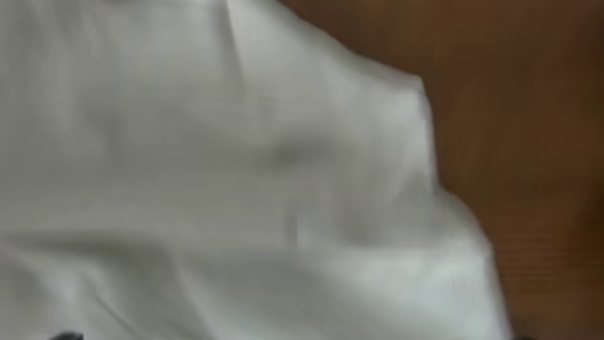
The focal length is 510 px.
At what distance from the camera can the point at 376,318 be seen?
0.479ft

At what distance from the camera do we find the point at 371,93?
0.16m

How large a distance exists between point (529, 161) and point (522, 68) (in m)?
0.03

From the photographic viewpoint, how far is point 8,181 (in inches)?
6.55

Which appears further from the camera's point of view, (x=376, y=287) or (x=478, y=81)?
(x=478, y=81)

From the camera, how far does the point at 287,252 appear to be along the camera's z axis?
151mm

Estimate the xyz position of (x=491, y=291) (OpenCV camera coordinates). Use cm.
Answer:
(5.6, 3.6, 15.2)

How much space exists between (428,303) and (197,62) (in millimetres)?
105

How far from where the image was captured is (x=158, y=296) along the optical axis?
5.97 inches

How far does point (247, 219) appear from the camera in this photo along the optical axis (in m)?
0.15

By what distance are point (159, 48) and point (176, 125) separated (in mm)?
27

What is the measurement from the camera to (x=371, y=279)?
0.489 ft

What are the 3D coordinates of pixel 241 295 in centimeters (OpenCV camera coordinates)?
(-1.8, 3.7, 14.9)

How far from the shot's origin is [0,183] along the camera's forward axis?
0.17 meters

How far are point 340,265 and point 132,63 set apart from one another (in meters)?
0.10

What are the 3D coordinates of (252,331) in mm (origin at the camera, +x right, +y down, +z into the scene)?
(-14, 46, 145)

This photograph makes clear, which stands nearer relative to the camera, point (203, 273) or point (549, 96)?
point (203, 273)

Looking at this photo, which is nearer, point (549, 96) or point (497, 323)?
point (497, 323)

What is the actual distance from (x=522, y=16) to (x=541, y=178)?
0.06 metres

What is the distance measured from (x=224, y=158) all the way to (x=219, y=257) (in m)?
0.03

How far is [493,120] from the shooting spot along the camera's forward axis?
0.17m
